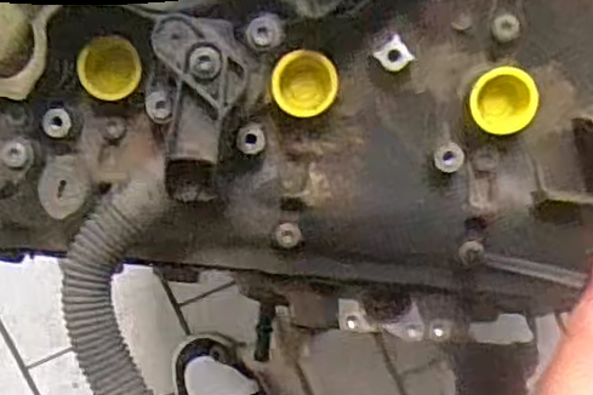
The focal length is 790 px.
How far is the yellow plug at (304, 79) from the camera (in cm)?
36.0
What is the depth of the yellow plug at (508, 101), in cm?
35.8
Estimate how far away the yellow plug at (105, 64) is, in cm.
36.4
